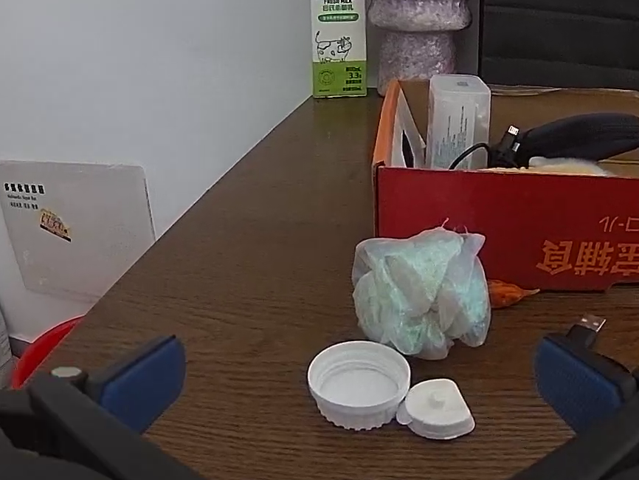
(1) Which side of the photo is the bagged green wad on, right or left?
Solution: right
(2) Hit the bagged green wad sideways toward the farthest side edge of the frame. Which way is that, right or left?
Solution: left
